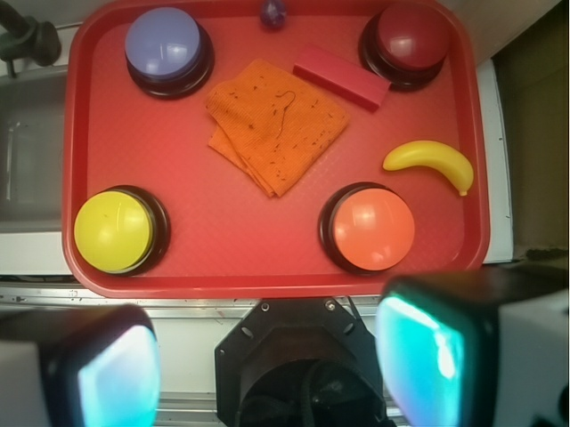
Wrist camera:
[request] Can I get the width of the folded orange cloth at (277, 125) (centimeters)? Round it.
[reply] 11 cm
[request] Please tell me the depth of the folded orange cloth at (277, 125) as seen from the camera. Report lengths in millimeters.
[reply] 277 mm
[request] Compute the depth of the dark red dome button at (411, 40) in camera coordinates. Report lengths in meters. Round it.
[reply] 0.26 m
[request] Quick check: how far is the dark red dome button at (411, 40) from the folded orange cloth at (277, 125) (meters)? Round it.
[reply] 0.15 m
